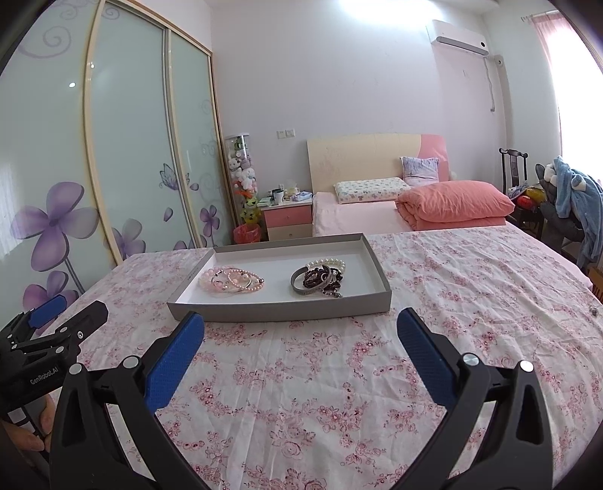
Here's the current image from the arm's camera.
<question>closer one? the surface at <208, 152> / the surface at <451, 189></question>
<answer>The surface at <451, 189>, it seems.</answer>
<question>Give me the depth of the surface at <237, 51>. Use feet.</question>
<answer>Around 5.9 feet.</answer>
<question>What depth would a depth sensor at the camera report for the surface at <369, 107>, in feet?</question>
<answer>Around 6.5 feet.</answer>
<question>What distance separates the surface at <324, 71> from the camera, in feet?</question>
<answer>About 6.1 feet.</answer>
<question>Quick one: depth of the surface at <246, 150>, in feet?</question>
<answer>Estimated at 6.8 feet.</answer>
